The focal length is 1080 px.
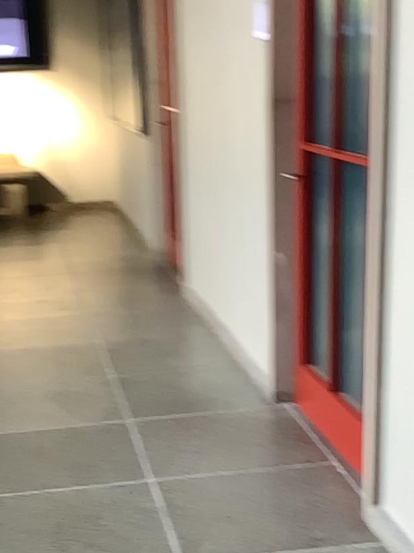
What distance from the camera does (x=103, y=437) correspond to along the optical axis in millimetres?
4267

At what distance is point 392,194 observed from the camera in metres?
3.10

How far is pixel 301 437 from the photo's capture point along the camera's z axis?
4210 millimetres

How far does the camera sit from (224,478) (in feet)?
12.5

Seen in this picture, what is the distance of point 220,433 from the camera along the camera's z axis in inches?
169

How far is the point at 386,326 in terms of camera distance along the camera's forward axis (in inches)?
126

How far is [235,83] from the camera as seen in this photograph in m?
5.03

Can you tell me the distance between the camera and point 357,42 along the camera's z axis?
358 cm
